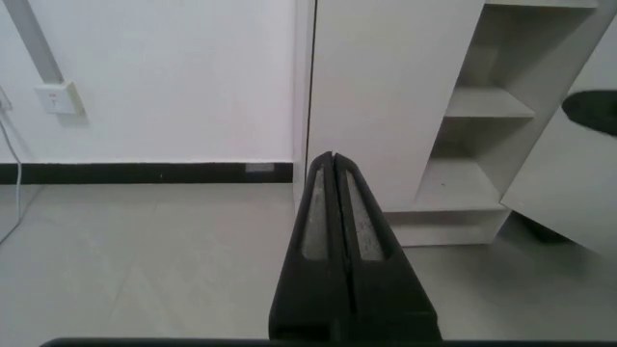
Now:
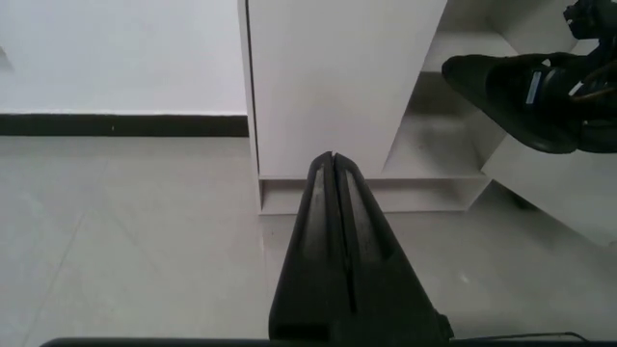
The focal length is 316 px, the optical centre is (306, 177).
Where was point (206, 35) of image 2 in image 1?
[257, 94]
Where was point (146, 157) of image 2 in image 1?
[194, 200]
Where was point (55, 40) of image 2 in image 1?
[131, 101]
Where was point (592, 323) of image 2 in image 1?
out of view
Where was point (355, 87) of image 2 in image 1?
[395, 129]
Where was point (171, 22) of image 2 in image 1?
[229, 84]
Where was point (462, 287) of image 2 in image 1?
[498, 315]
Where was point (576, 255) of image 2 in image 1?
[602, 284]
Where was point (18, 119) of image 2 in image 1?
[85, 167]
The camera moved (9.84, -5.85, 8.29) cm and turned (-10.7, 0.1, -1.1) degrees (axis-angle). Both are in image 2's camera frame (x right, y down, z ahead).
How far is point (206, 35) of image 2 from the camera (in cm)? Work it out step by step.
In image 1: (257, 94)
Lens distortion: small
With the camera's turn undone = (257, 94) rotated by (10.7, -0.1, 1.1) degrees = (255, 26)
Parallax in x = 255 − 206 = 49 px
Pixels from centre = 255 − 306 = -51 px
Depth = (focal length × move right − pixels from centre × move ahead) ÷ parallax = (316 × 9.84 − (-51) × 8.29) ÷ 49 = (3109.44 − (-422.79)) ÷ 49 = 3532.23 ÷ 49 = 72.1 cm
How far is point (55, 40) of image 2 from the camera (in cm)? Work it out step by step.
In image 1: (131, 101)
Lens distortion: small
With the camera's turn undone = (131, 101) rotated by (10.7, -0.1, 1.1) degrees = (121, 31)
Parallax in x = 121 − 55 = 66 px
Pixels from centre = 121 − 306 = -185 px
Depth = (focal length × move right − pixels from centre × move ahead) ÷ parallax = (316 × 9.84 − (-185) × 8.29) ÷ 66 = (3109.44 − (-1533.65)) ÷ 66 = 4643.09 ÷ 66 = 70.3 cm
